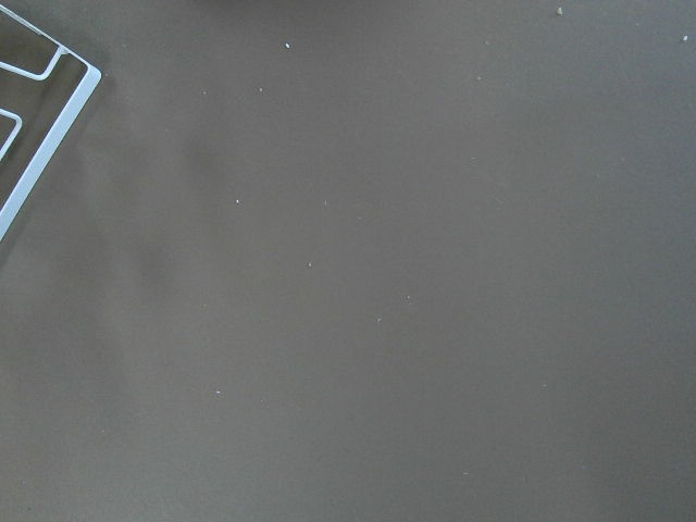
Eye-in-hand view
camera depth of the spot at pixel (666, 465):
33 cm.
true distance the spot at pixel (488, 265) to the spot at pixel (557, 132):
10 cm.
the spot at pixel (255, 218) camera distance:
34 cm.
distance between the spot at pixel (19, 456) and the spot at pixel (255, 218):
24 cm.
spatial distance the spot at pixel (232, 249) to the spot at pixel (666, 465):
32 cm.
